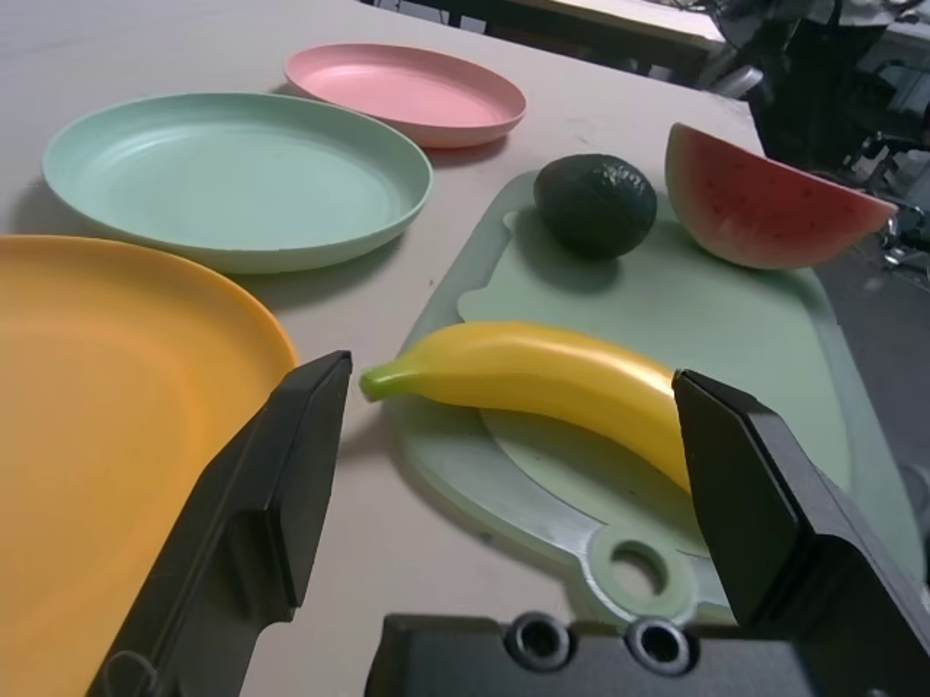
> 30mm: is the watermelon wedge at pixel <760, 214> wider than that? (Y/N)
Y.
